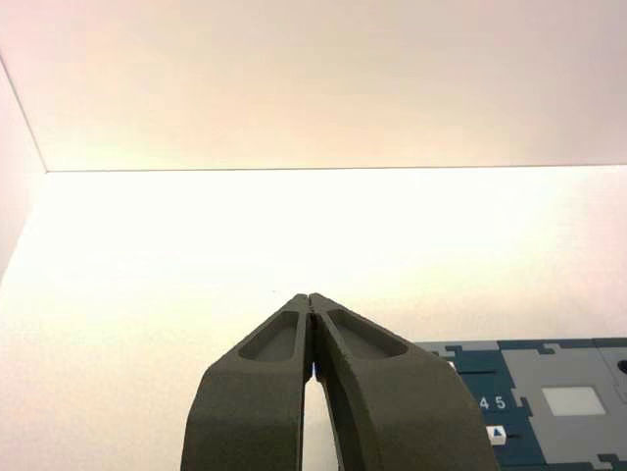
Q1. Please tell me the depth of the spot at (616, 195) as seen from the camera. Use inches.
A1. 29 inches.

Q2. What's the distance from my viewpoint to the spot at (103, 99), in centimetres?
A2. 56 centimetres.

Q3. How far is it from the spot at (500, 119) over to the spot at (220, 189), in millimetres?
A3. 447 millimetres.

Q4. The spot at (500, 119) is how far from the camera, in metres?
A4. 0.68 metres.

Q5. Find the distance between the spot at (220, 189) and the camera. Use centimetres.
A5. 64 centimetres.

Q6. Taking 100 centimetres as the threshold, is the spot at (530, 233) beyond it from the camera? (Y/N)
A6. N.

